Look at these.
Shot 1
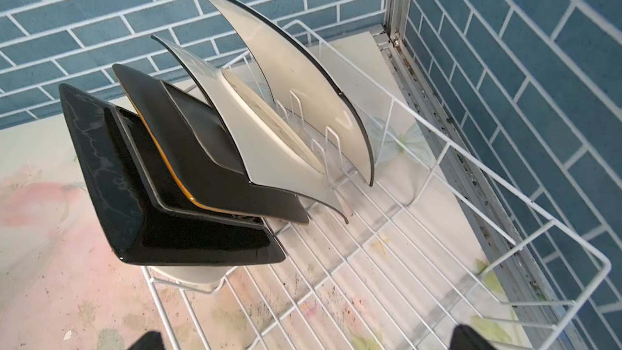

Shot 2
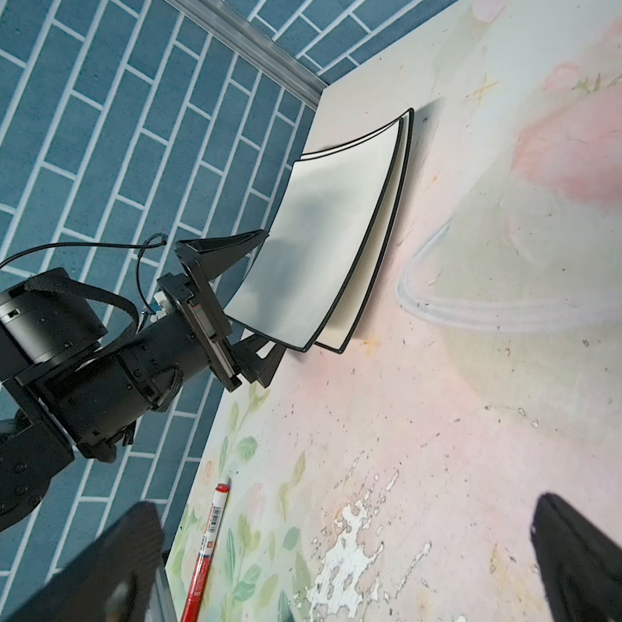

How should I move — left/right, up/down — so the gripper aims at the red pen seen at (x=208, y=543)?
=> Left: 150 mm, then down: 348 mm.
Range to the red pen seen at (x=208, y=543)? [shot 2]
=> 443 mm.
